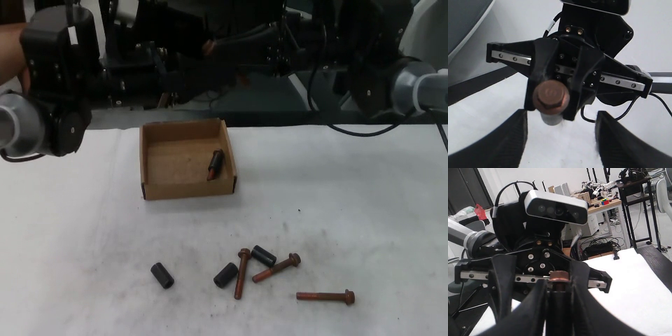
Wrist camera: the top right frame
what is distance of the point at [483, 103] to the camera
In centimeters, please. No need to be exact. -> 45cm
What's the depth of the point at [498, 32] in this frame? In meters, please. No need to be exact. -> 0.71m
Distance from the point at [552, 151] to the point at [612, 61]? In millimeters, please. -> 340mm
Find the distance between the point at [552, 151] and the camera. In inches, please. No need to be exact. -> 17in
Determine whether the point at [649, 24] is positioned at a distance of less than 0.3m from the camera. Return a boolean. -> false
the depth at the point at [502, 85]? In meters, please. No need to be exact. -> 0.56m
